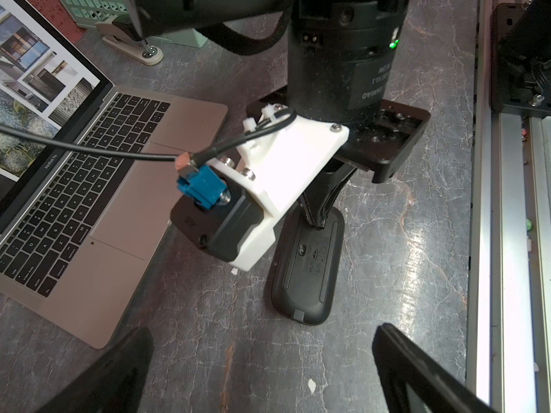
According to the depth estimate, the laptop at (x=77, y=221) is 27 centimeters from the camera.
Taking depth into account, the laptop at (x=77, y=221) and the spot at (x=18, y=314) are 11 centimeters apart.
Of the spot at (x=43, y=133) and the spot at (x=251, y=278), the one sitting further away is the spot at (x=43, y=133).
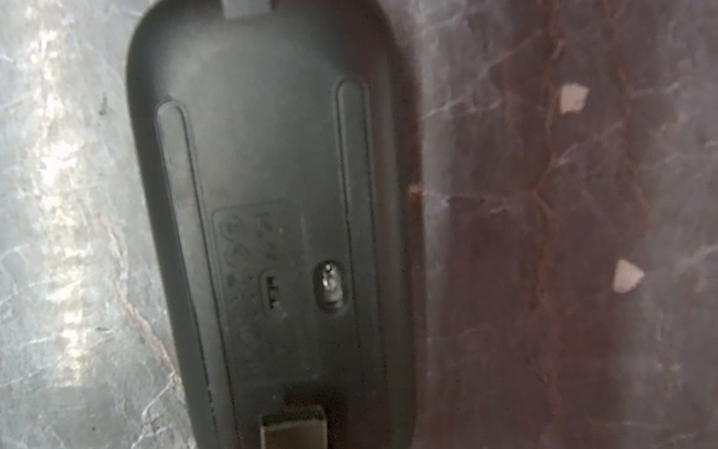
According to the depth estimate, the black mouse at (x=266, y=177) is 9 centimeters from the camera.
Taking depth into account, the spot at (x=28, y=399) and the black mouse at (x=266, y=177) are 9 centimeters apart.
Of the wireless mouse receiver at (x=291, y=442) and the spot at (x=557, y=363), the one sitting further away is the spot at (x=557, y=363).
